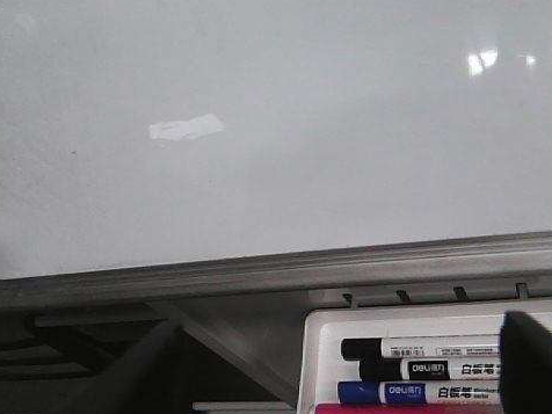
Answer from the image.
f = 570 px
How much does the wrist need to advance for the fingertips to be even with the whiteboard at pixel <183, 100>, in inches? 7.2 inches.
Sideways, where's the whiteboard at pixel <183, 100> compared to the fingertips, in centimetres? Left 7.6 centimetres.
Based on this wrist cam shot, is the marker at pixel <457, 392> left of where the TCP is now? No.
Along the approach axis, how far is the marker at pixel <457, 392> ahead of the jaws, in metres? 0.212 metres.
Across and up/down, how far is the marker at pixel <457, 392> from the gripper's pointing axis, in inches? Right 3.1 inches, down 7.1 inches.
